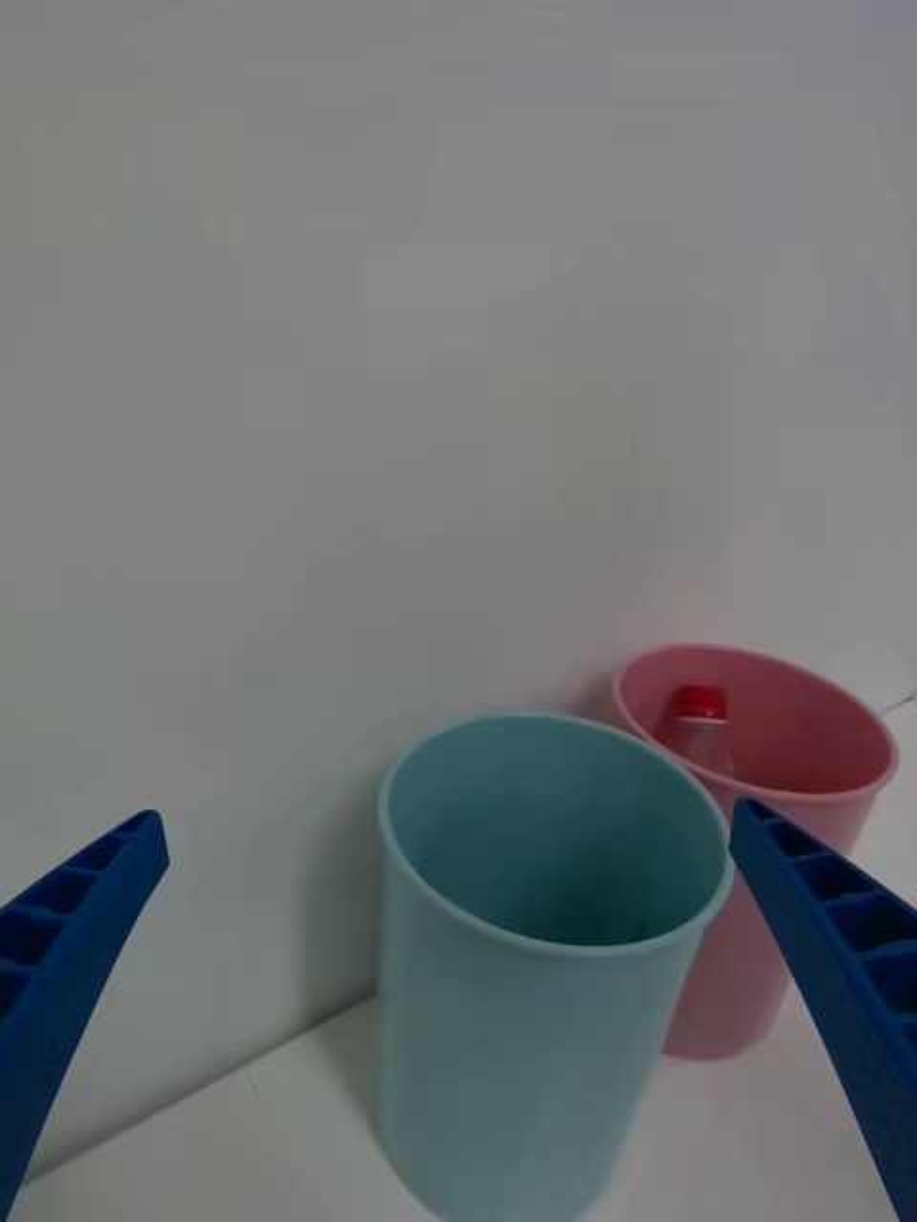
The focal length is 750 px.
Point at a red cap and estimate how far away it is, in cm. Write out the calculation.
Pixel: (705, 701)
Edge pixels: (673, 703), (726, 703)
Size in pixels = 726 - 673 = 53 px
True size ~ 3.4 cm
Depth = focal length * true size / size in pixels = 750 * 3.4 / 53 = 48.1 cm
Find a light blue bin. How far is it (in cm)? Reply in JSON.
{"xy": [539, 923], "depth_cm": 47.0}
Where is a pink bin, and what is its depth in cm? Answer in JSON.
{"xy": [807, 749], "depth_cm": 48.9}
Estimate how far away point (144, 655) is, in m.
0.316
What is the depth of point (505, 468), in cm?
38.9
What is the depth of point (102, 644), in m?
0.304
